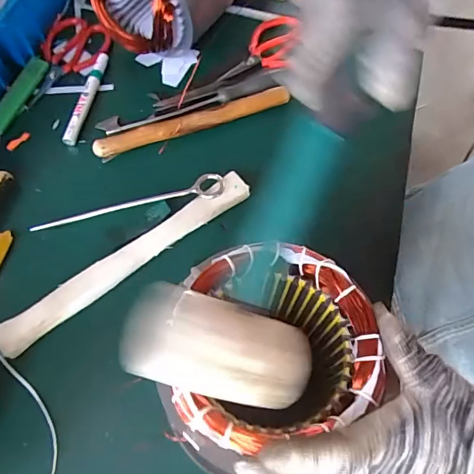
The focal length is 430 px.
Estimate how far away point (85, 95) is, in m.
0.554
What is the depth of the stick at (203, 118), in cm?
53.4
